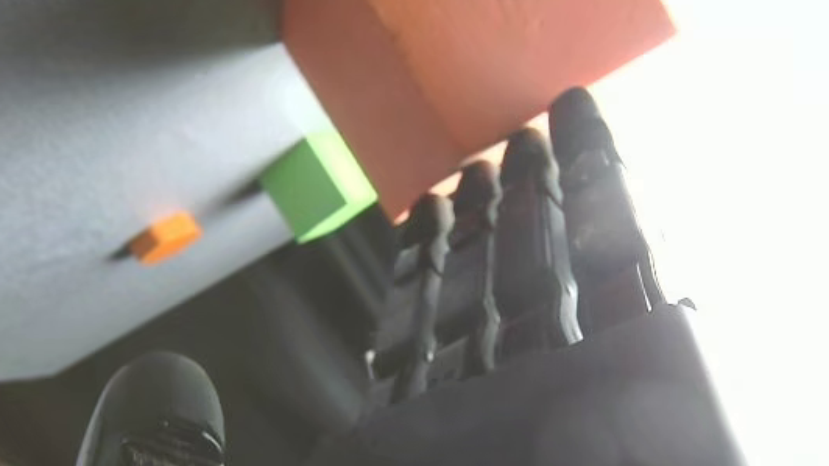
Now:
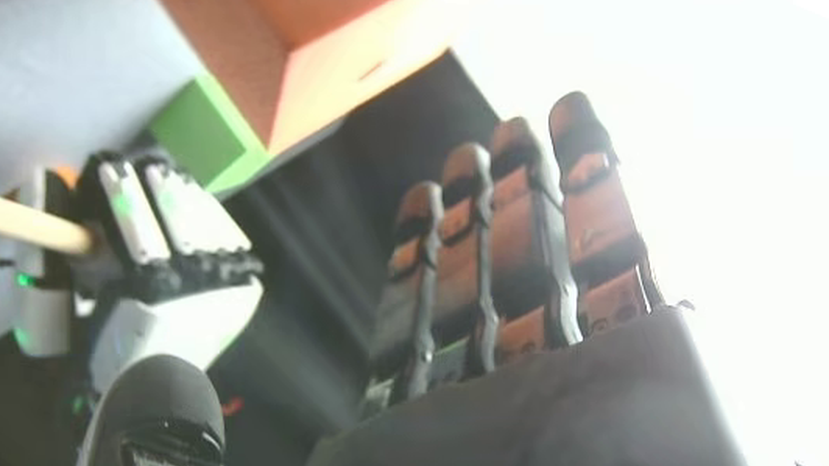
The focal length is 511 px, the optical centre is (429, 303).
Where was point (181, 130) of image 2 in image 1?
[286, 182]
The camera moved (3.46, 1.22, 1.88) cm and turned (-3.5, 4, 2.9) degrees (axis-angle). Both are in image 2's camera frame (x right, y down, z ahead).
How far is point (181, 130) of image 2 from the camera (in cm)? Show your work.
Match in image 1: (286, 182)
Lens distortion: small
Corrected for the turn = (286, 182) rotated by (3.5, -4, -2.9) degrees = (237, 154)
Shift in x = 237 - 181 = 56 px
Pixels from centre = 237 - 429 = -192 px
Depth = (focal length * move right - pixels from centre * move ahead) / shift = (511 * 3.46 - (-192) * 1.88) / 56 = (1768.06 - (-360.96)) / 56 = 2129.02 / 56 = 38.0 cm
